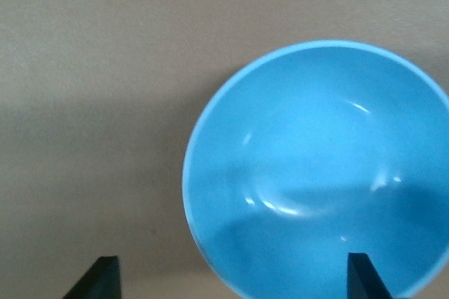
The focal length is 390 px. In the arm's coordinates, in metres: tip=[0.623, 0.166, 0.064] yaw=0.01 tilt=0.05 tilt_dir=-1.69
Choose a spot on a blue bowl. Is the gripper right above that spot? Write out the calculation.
Blue bowl: pixel (329, 177)
Spot straight below the gripper: (243, 209)
Offset right in the picture ≈ 0.052 m
Offset up in the picture ≈ 0.013 m
Picture right, in the arm's axes = (cos(yaw), sin(yaw)) = (cos(0.01), sin(0.01)) = (1.000, 0.010)
Picture up, in the arm's axes = (-sin(yaw), cos(yaw)) = (-0.010, 1.000)
Move = offset right × picture right + offset up × picture up = 0.052 × (1.000, 0.010) + 0.013 × (-0.010, 1.000) = (0.052, 0.014) m
Target = tip + move = (0.623, 0.166) + (0.052, 0.014) = (0.675, 0.180) m
Length of the move = √(0.052² + 0.014²) = 0.054 m
Lined up (within 0.02 m)? 0.054 ≥ 0.02, so no
